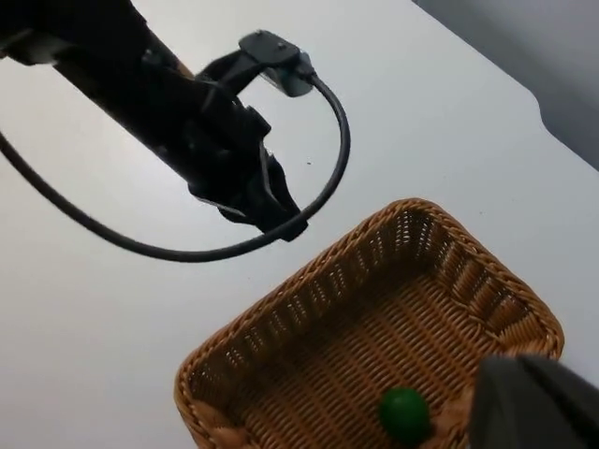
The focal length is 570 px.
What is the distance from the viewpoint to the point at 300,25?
2.391 feet

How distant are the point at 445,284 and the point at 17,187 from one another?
1.552 feet

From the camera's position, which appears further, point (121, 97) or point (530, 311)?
point (530, 311)

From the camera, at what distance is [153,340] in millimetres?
553

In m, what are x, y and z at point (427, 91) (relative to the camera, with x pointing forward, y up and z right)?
(0.673, 0.176, 0.151)

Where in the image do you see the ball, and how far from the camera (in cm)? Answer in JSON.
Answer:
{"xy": [404, 413], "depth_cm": 45.6}

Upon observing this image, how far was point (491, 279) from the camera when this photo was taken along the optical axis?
0.495 meters

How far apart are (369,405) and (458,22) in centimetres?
53.6

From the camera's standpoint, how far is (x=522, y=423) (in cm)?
9.1

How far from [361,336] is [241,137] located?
10.04 inches

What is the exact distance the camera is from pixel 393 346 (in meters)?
0.530

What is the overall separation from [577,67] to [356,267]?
363mm

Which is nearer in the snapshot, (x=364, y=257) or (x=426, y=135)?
(x=364, y=257)

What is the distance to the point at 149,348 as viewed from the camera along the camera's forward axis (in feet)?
1.803

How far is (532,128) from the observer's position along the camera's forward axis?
0.643m

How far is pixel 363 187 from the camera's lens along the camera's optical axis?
24.32 inches

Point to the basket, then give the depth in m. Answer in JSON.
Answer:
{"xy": [299, 285], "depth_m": 0.502}

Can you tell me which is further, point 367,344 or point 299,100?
point 299,100

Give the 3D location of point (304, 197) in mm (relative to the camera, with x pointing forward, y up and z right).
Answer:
(615, 47, 7)
